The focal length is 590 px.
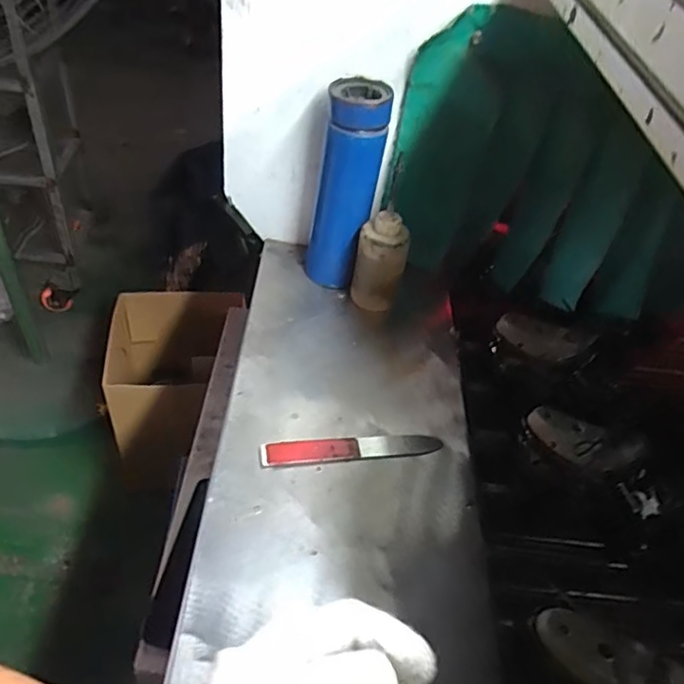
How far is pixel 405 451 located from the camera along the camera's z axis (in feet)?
1.78

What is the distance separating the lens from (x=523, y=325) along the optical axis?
62.9 cm

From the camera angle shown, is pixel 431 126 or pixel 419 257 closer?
pixel 431 126

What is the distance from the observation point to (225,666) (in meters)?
0.29

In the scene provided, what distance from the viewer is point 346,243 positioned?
0.67 meters

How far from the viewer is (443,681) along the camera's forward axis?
0.41 metres

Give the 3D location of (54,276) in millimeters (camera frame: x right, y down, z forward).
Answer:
(-753, -172, 1547)

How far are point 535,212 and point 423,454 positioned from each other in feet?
1.05

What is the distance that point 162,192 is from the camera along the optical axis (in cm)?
153.6

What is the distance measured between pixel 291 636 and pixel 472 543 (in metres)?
0.23

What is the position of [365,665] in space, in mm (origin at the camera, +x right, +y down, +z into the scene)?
(11, 156, 286)

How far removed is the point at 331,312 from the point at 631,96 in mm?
390

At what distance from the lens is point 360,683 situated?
281mm

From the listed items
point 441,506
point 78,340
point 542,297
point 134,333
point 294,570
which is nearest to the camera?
point 294,570

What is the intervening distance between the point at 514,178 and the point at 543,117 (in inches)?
2.77

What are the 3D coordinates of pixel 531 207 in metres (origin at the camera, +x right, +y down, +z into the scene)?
(0.217, -0.154, 0.677)

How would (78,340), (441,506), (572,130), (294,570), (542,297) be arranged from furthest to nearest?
(78,340) → (542,297) → (572,130) → (441,506) → (294,570)

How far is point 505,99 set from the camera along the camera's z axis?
604 mm

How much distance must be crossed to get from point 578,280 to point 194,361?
0.88 metres

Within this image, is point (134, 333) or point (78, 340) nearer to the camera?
point (134, 333)

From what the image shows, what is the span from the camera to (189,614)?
42.1cm

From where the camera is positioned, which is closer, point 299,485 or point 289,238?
point 299,485

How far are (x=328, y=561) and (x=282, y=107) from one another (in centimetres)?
46.5
